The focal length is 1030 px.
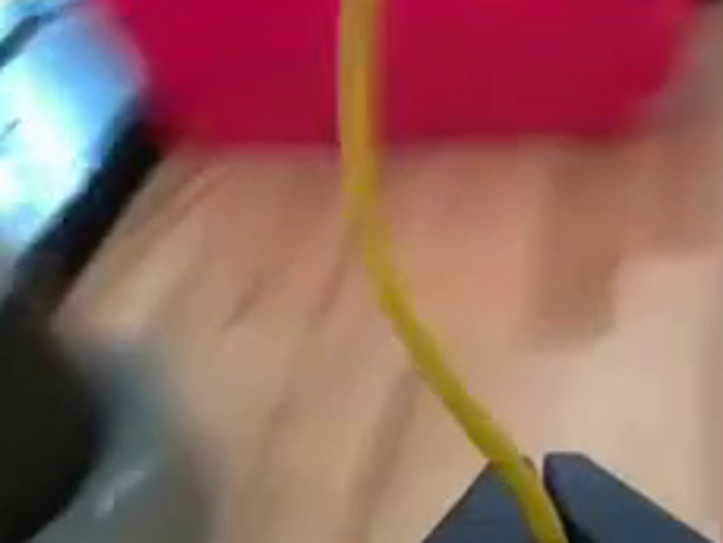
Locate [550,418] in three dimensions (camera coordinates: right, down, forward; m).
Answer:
(0.072, 0.055, 0.378)

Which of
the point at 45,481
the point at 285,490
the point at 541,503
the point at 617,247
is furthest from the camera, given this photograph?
the point at 617,247

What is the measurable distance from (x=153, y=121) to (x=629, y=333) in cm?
33.3

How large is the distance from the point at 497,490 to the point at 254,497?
0.307m

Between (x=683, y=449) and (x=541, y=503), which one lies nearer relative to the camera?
(x=541, y=503)

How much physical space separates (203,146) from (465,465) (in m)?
0.300

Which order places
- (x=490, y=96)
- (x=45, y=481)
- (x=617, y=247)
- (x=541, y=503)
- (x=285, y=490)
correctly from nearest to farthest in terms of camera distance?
(x=541, y=503) < (x=45, y=481) < (x=285, y=490) < (x=617, y=247) < (x=490, y=96)

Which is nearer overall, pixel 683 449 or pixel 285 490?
pixel 683 449

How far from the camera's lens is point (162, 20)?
541 millimetres

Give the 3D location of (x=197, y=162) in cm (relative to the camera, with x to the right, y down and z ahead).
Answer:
(-9.2, -6.1, 59.8)

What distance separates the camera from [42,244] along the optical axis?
1.752 ft

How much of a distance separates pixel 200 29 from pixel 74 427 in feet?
0.864

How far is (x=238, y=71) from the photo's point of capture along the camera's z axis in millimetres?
550

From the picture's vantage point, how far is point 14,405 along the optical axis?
31.7 cm

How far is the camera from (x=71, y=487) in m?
0.338

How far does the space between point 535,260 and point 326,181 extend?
5.55 inches

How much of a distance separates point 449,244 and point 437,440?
120mm

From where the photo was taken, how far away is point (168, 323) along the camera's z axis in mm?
488

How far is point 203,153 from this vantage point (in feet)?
1.991

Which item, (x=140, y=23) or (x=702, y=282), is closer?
(x=702, y=282)

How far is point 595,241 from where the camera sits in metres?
0.451

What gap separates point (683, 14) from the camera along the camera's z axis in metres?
0.493

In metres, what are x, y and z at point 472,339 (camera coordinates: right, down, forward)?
(0.047, 0.029, 0.423)
